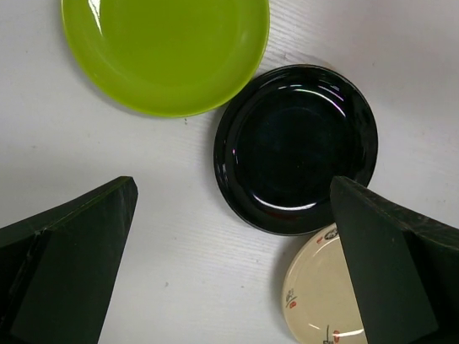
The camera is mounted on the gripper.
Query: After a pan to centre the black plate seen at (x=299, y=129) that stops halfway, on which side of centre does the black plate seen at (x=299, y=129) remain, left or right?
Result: right
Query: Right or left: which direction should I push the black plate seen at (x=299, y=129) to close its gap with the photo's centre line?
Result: left
